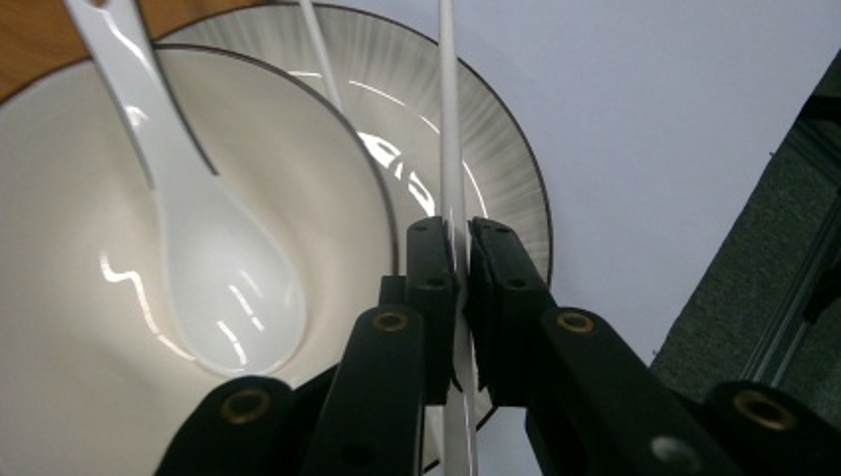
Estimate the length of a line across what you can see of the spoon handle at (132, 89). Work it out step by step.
Actual size ≈ 1.3 cm
Opposite edges: (116, 97), (160, 76)
Size in the image = √((160 − 116)² + (97 − 76)²) = 49 px
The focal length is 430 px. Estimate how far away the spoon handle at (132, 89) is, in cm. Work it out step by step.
Depth = focal length × actual size ÷ size in the image = 430 × 1.3 ÷ 49 = 11.4 cm
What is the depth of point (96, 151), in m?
0.123
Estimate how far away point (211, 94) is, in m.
0.123
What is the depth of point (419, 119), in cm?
18.2
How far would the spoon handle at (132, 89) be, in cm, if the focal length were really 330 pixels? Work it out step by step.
Depth = focal length × actual size ÷ size in the image = 330 × 1.3 ÷ 49 = 8.8 cm
